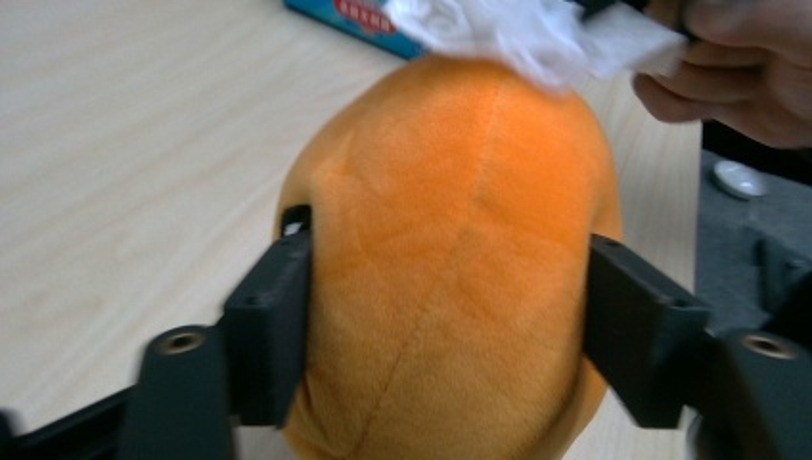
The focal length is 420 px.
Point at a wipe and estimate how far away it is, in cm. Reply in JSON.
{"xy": [531, 33], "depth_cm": 9.7}
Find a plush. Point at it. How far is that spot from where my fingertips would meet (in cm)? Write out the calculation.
Where the fingertips would meet: at (441, 257), depth ~ 11.4 cm
Plush: at (452, 177), depth ~ 8.1 cm
Forward = object depth - fingertip depth = 8.1 - 11.4 = -3.3 cm
Right of the fingertips ~ 0.0 cm
Down from the fingertips ~ -1.8 cm
Total distance = sqrt(forward**2 + right**2 + down**2) = sqrt((-3.3)**2 + 0.0**2 + (-1.8)**2) = 3.8 cm
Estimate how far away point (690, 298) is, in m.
0.070
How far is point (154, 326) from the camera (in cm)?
16.8
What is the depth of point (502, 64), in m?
0.087
